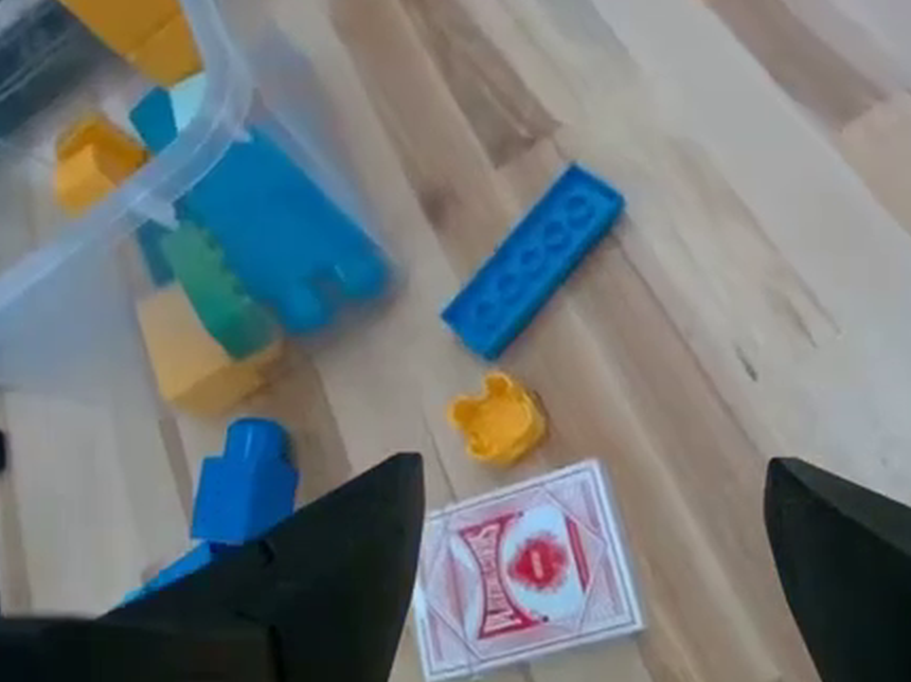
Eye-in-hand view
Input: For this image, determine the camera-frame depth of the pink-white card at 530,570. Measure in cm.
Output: 26.9
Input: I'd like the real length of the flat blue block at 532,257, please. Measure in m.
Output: 0.099
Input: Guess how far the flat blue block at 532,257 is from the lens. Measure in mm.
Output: 320
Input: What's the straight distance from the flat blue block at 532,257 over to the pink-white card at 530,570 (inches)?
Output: 5.5
